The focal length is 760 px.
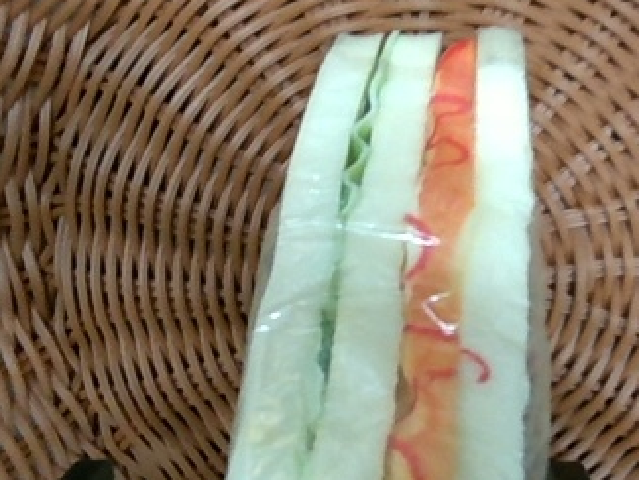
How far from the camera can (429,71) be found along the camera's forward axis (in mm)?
173

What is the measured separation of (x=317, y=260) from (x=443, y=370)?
0.032 metres

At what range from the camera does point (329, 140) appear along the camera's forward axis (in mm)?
164

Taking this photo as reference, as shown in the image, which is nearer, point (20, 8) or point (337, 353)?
point (337, 353)

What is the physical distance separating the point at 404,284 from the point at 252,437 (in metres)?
0.038

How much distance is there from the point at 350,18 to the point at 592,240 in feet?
0.294

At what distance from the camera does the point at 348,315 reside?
0.137 m

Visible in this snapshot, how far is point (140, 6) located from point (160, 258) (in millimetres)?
70

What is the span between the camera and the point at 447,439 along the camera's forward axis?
0.125 meters

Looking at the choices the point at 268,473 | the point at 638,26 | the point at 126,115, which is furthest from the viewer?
the point at 126,115

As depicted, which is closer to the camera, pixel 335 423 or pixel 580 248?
pixel 335 423

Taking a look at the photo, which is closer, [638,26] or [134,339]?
[638,26]

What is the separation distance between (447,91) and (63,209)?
4.64 inches

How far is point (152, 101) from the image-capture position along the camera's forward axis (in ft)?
0.705

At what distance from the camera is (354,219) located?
0.490ft

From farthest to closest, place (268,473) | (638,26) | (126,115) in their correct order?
(126,115)
(638,26)
(268,473)

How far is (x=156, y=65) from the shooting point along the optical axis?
21.4 cm

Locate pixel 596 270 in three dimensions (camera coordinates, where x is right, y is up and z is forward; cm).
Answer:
(7.7, -0.8, 20.4)

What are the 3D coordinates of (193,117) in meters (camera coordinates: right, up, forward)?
(-0.034, 0.034, 0.215)

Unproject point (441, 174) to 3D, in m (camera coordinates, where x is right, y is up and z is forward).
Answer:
(0.025, 0.013, 0.153)

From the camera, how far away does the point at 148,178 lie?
0.221m

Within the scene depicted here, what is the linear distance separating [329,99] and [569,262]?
0.277ft

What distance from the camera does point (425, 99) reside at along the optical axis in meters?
0.167
